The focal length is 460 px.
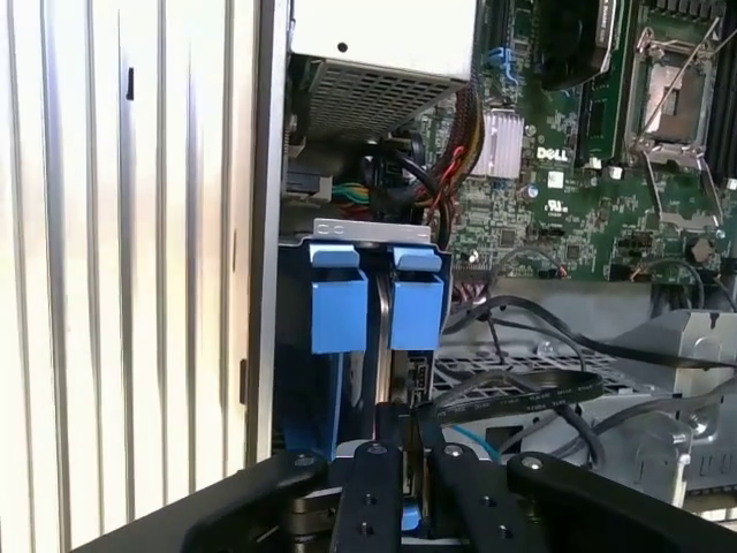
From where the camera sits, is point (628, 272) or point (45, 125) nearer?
point (45, 125)

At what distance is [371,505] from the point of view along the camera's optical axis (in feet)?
0.28

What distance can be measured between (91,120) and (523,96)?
282 millimetres

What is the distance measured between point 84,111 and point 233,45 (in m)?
0.10

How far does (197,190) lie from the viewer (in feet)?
0.97

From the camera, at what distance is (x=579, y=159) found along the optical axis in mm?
332

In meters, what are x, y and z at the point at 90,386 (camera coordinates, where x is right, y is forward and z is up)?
(-0.178, 0.289, -0.067)

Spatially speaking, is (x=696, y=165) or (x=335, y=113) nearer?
(x=335, y=113)

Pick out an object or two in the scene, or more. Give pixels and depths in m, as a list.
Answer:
- disk [340, 317]: 0.164 m

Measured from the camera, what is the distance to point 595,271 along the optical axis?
0.36 meters

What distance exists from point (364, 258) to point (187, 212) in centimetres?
17.1

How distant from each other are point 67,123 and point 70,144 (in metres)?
0.01

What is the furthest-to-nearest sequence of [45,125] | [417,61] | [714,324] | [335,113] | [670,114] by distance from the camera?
[670,114], [714,324], [45,125], [335,113], [417,61]

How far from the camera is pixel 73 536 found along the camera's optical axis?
295mm

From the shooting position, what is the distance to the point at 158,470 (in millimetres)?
307

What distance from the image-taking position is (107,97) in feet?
0.91

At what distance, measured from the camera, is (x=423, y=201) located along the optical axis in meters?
0.26

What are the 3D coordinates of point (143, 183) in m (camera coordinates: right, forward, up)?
(-0.142, 0.287, 0.063)
